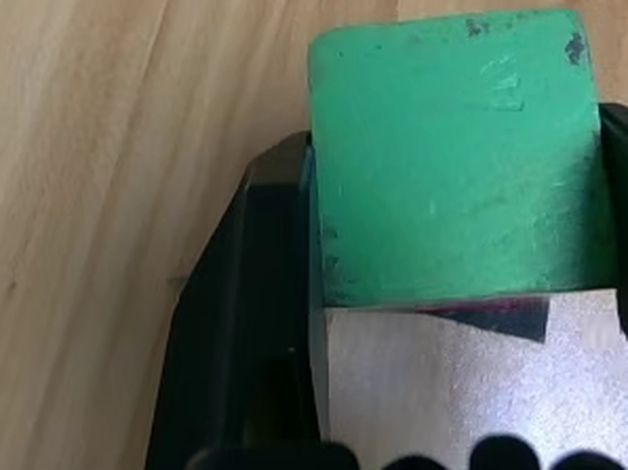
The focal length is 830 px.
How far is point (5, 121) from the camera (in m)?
0.205
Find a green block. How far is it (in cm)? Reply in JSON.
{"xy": [454, 123], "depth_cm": 12.4}
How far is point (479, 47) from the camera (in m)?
0.126
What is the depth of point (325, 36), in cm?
12.9
